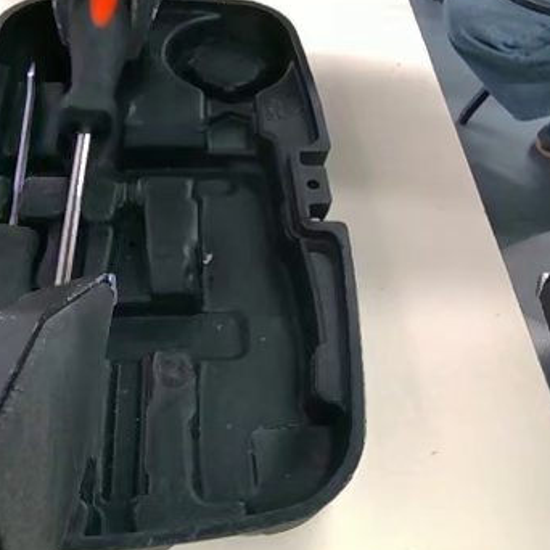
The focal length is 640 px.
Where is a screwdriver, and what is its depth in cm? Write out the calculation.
Location: (102, 16)
Endpoints: (63, 122), (114, 127)
Apparent span = √((114 − 63)² + (127 − 122)²) = 51 px
Physical span ≈ 2.0 cm
Depth = focal length × physical span / apparent span = 640 × 2.0 / 51 = 25.1 cm
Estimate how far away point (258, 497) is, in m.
0.195
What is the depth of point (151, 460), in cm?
18.5
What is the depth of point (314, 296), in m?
0.223
